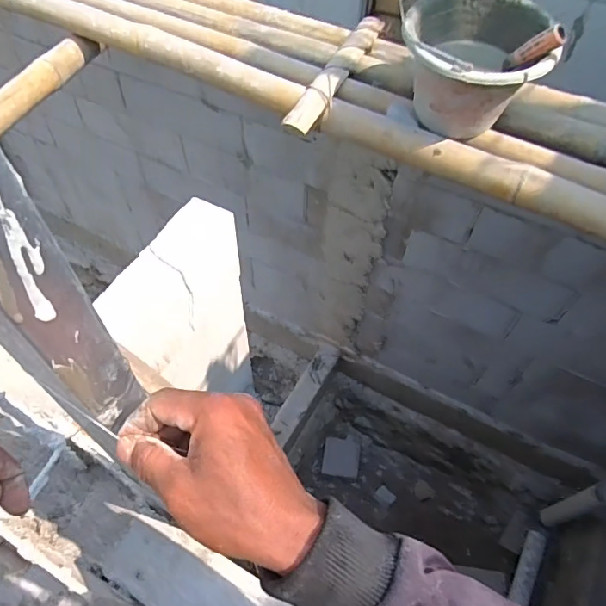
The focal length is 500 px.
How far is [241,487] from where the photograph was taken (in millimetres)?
252

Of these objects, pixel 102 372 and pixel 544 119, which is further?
pixel 544 119

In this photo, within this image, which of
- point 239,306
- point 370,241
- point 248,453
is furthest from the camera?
point 370,241

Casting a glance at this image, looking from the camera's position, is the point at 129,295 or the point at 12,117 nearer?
the point at 129,295

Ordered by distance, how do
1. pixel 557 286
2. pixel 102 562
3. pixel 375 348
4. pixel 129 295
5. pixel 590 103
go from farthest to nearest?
1. pixel 375 348
2. pixel 557 286
3. pixel 590 103
4. pixel 129 295
5. pixel 102 562

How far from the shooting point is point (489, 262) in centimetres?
184.4

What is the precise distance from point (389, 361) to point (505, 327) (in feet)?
2.217

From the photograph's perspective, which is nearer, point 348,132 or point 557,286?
point 348,132

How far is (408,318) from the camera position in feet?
7.336

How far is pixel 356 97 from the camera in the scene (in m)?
1.038

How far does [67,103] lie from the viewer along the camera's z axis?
242.2 centimetres

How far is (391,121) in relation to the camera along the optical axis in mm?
957

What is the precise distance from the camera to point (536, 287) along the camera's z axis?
1777 mm

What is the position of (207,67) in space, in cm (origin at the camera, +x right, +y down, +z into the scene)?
(-21.0, -51.4, 111.7)

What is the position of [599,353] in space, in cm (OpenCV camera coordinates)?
(107.4, 18.7, 184.3)

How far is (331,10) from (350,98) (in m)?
0.578

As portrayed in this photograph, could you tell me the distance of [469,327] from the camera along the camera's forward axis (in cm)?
210.9

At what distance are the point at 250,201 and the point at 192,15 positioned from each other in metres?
0.990

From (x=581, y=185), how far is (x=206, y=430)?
899 mm

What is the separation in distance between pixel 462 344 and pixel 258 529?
207.5cm

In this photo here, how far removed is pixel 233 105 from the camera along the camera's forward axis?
1.944 meters

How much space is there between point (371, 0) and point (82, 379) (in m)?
1.545

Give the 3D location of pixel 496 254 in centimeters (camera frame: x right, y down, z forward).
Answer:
(68.0, -16.8, 180.0)
